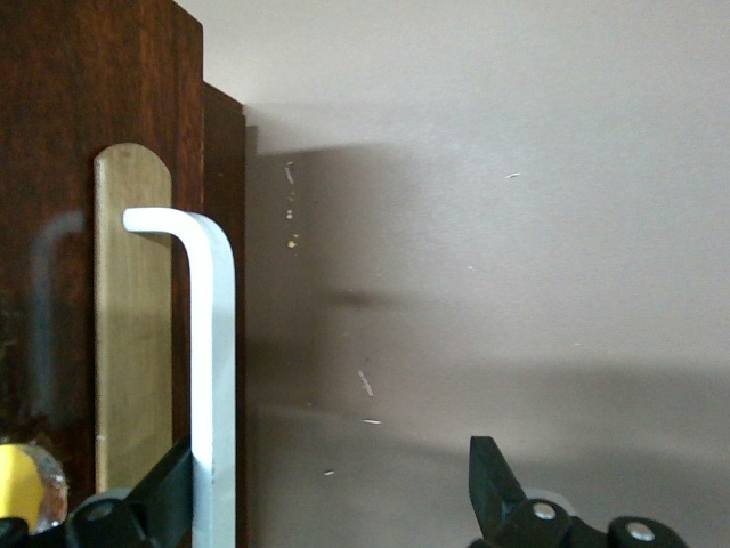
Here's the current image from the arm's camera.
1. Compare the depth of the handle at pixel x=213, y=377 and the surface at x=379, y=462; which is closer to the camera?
The handle at pixel x=213, y=377.
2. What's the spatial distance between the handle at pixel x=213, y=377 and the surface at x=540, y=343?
Approx. 0.174 metres.
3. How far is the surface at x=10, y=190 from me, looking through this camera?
Approx. 0.123 metres.
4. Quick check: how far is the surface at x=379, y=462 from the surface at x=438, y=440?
Approx. 0.041 metres.
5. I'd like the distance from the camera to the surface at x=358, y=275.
Approx. 0.270 metres.
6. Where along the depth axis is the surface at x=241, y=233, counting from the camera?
Approx. 0.282 metres.
